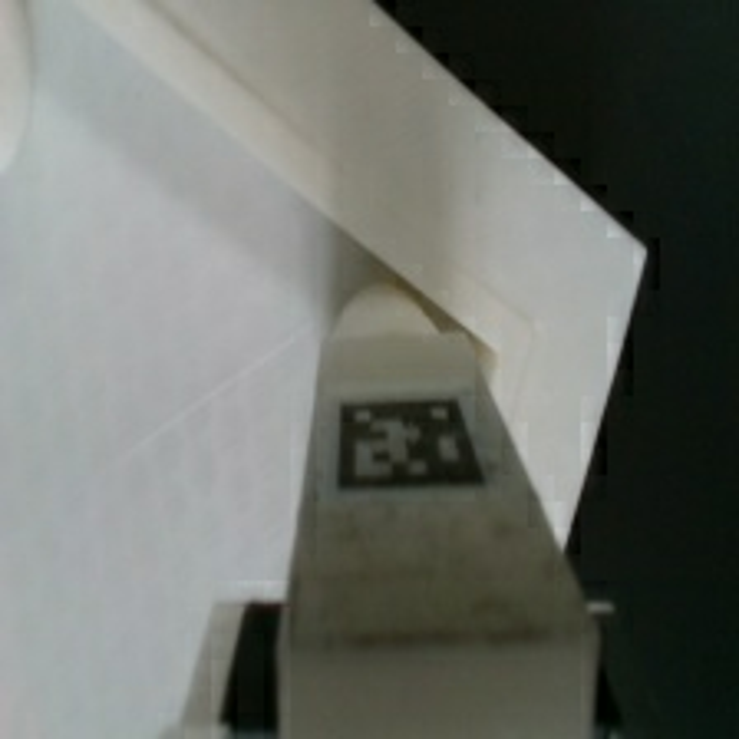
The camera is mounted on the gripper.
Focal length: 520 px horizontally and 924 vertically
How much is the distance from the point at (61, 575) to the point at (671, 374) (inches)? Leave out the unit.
7.0
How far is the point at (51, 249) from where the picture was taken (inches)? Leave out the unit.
5.3
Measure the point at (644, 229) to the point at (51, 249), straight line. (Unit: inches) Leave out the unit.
6.3
